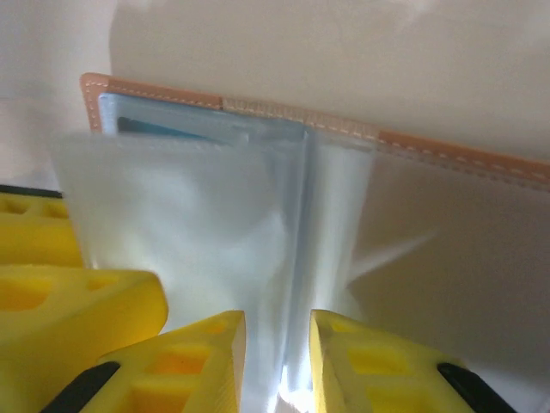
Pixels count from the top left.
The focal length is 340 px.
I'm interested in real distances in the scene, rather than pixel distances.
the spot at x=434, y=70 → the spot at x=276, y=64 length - 36 mm.
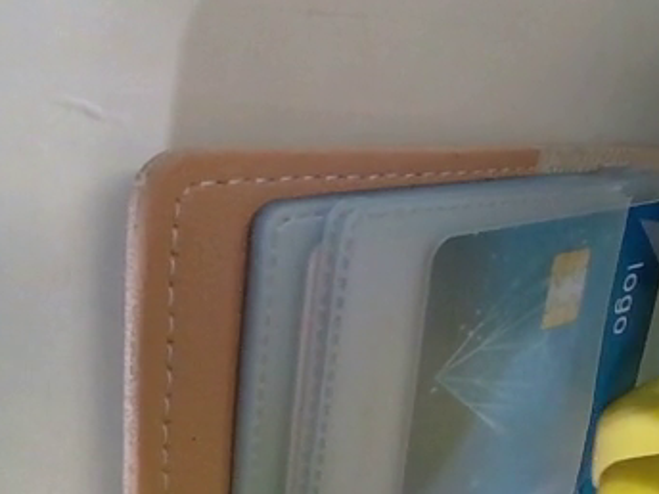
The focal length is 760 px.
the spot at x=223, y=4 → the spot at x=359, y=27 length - 17 mm.
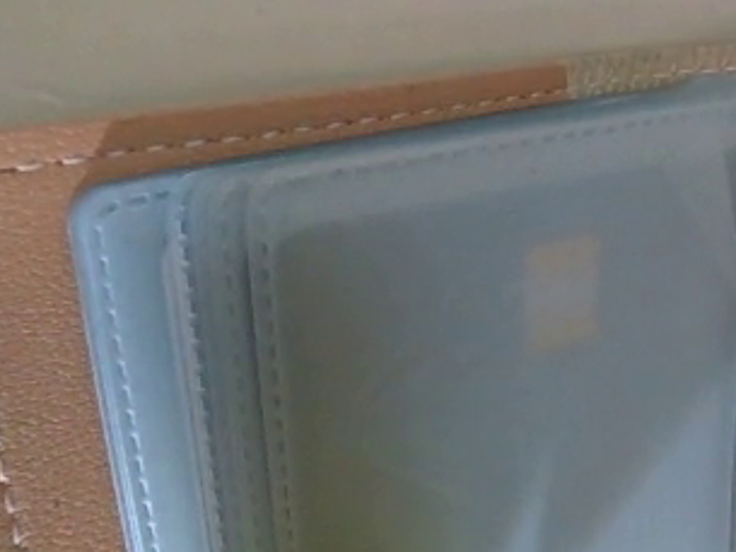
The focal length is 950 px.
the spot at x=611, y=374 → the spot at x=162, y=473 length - 45 mm.
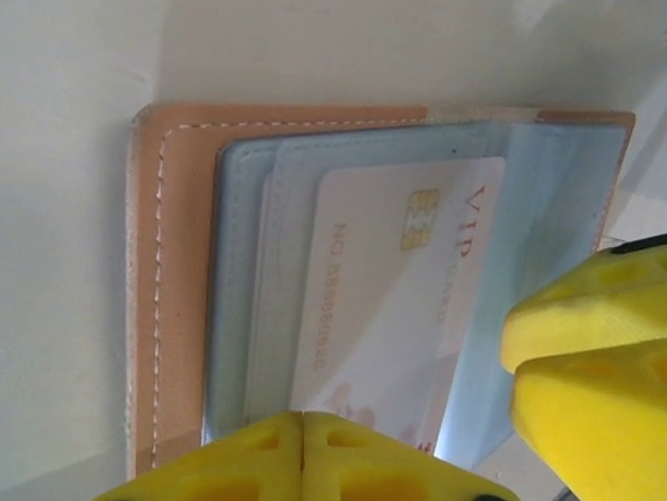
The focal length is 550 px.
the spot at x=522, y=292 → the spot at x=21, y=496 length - 127 mm.
